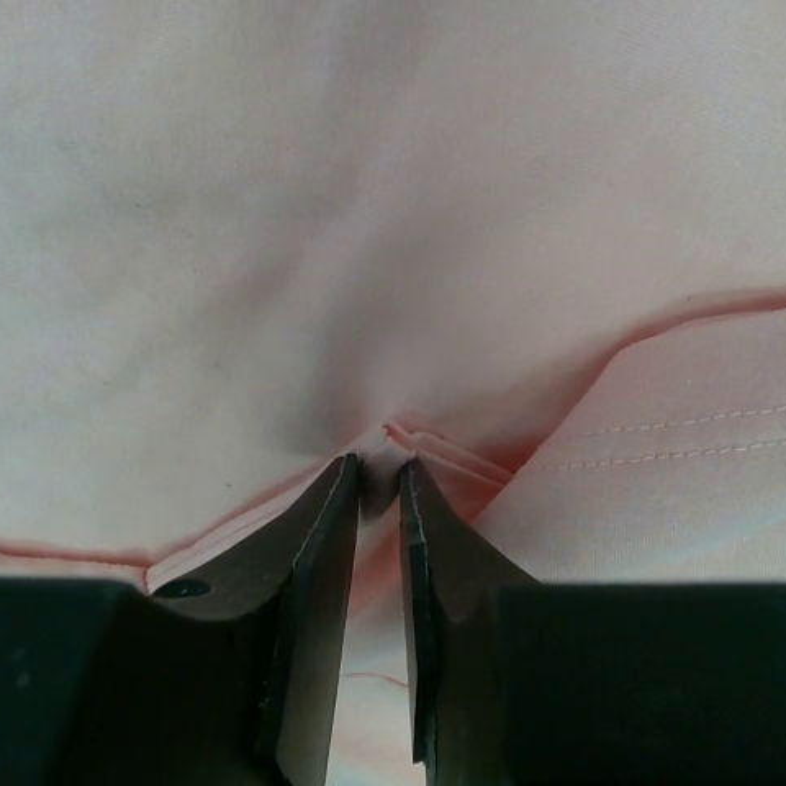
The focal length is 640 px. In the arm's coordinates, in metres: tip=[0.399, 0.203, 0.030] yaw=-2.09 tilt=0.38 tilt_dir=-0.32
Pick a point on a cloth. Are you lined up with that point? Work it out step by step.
Cloth: pixel (588, 254)
Where the gripper would land: (379, 464)
Error right in the image ≈ 0.043 m
Error up in the image ≈ 0.050 m
Image right, in the arm's axes = (cos(yaw), sin(yaw)) = (cos(-2.09), sin(-2.09)) = (-0.496, -0.868)
Image up, in the arm's axes = (-sin(yaw), cos(yaw)) = (0.868, -0.496)
Move = error right × image right + error up × image up = 0.043 × (-0.496, -0.868) + 0.050 × (0.868, -0.496) = (0.022, -0.062) m
Goal = tip + move = (0.399, 0.203) + (0.022, -0.062) = (0.421, 0.141) m
Length of the move = √(0.022² + (-0.062)²) = 0.066 m
Lined up (within 0.02 m)? 0.066 ≥ 0.02, so no
